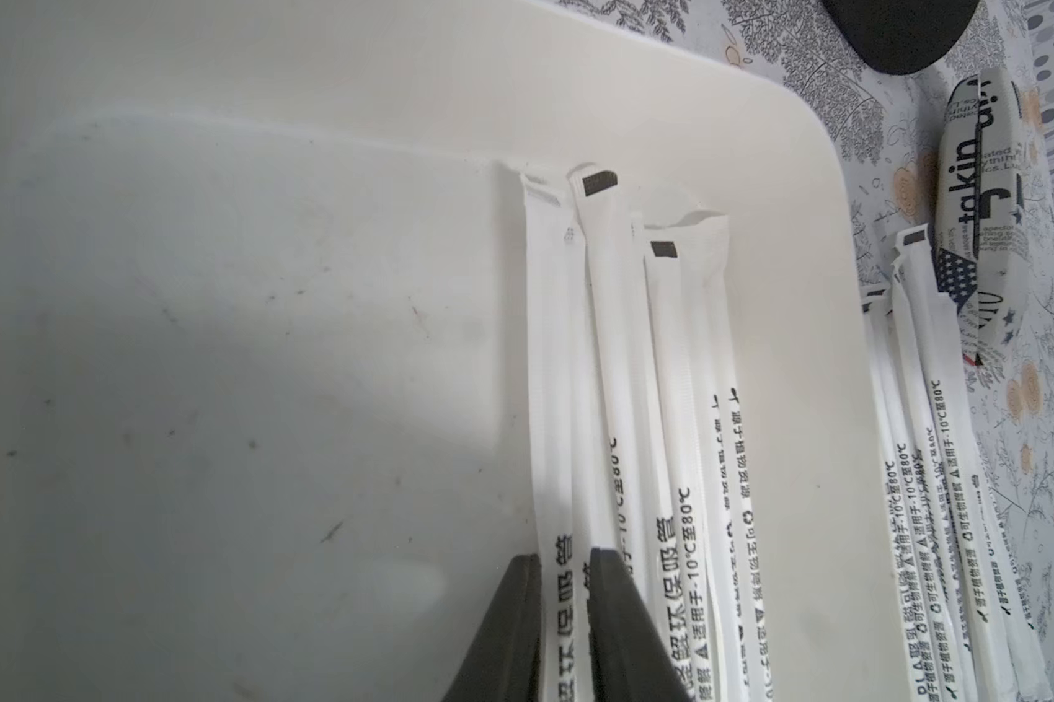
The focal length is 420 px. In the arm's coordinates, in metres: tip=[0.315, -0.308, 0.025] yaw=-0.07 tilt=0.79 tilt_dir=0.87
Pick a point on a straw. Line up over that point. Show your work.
Straw: at (549, 409)
Where the gripper would land: (551, 564)
Offset right in the picture ~ 0.000 m
Offset up in the picture ~ 0.033 m
Picture right, in the arm's axes = (cos(yaw), sin(yaw)) = (cos(-0.07), sin(-0.07)) = (0.998, -0.070)
Picture up, in the arm's axes = (-sin(yaw), cos(yaw)) = (0.070, 0.998)
Move = offset right * picture right + offset up * picture up = 0.000 * (0.998, -0.070) + 0.033 * (0.070, 0.998) = (0.002, 0.033) m
New position = tip + move = (0.315, -0.308) + (0.002, 0.033) = (0.317, -0.275) m
Length of the move = sqrt(0.002**2 + 0.033**2) = 0.033 m
Lined up to begin with (within 0.02 m)? 0.033 >= 0.02, so no
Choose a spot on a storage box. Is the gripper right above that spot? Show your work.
Storage box: at (215, 344)
Where the gripper would land: (551, 564)
Offset right in the picture ~ -0.067 m
Offset up in the picture ~ 0.045 m
Picture right, in the arm's axes = (cos(yaw), sin(yaw)) = (cos(-0.07), sin(-0.07)) = (0.998, -0.070)
Picture up, in the arm's axes = (-sin(yaw), cos(yaw)) = (0.070, 0.998)
Move = offset right * picture right + offset up * picture up = -0.067 * (0.998, -0.070) + 0.045 * (0.070, 0.998) = (-0.064, 0.050) m
New position = tip + move = (0.315, -0.308) + (-0.064, 0.050) = (0.251, -0.258) m
Length of the move = sqrt((-0.064)**2 + 0.050**2) = 0.081 m
Lined up (within 0.02 m)? 0.081 >= 0.02, so no
